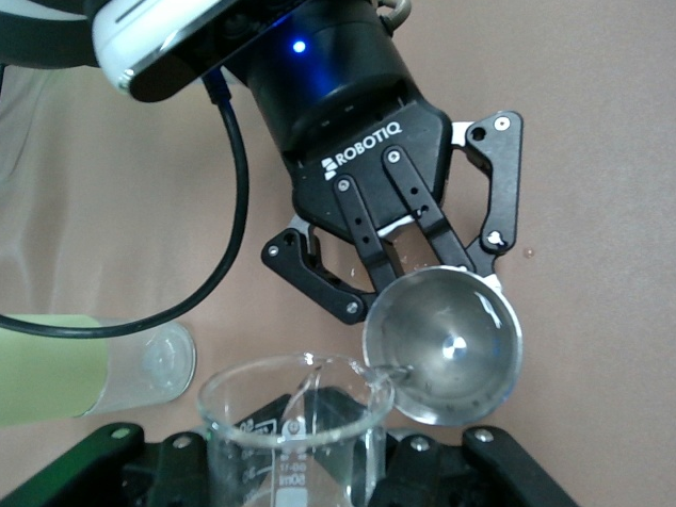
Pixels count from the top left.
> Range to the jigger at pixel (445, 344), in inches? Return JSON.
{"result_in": 5.0}
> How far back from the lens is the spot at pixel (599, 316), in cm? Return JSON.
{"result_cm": 24.0}
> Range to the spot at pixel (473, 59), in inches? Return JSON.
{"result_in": 11.9}
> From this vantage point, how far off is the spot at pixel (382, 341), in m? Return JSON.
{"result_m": 0.129}
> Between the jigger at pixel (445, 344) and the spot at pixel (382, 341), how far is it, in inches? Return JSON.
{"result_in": 0.8}
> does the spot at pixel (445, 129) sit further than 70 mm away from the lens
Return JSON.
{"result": true}
